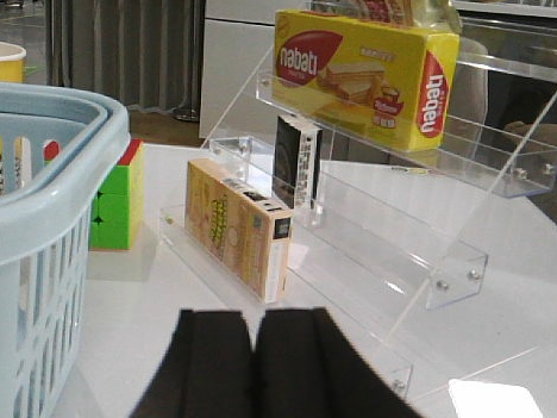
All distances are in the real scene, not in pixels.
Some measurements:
Measured point to point, point <77, 206> and point <355, 18> are 355 mm apart.
The distance between the lens and point <175, 228> is 611 mm.
For point <77, 206> versus point <506, 282>, closer to the camera is point <77, 206>.
Straight-line distance, point <505, 194> to point <169, 305>: 275 mm.
The range from the camera to point <505, 194> is 394 mm.
